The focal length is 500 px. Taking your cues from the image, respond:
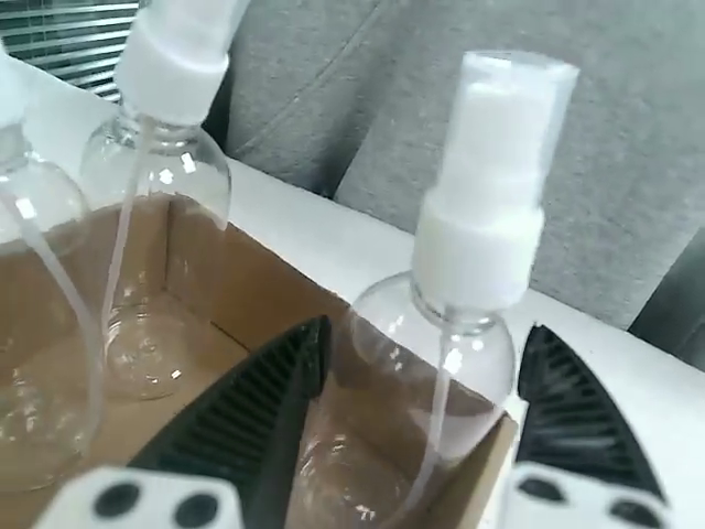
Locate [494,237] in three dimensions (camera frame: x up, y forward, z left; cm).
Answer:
(0.5, 10.0, -2.6)

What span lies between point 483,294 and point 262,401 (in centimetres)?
5.3

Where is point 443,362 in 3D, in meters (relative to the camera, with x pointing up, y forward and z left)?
(-0.023, 0.116, -0.019)

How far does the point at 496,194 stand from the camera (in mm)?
95

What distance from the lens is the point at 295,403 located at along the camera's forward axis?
4.59 inches

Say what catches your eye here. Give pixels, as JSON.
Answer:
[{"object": "clear spray-topped bottle", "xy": [442, 374]}]

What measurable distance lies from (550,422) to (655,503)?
0.021m

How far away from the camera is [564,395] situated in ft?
0.336

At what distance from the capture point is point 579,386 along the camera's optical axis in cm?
10.5

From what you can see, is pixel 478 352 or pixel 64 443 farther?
pixel 64 443

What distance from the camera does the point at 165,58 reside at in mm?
123

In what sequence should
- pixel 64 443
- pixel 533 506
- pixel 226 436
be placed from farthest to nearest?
pixel 64 443 → pixel 226 436 → pixel 533 506

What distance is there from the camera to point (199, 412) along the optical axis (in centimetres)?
10.0

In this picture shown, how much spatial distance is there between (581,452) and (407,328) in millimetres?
45

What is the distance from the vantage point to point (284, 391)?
0.114 metres

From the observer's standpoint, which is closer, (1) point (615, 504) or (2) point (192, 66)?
(1) point (615, 504)

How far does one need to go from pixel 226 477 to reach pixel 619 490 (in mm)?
67

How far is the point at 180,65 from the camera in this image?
12.4 cm
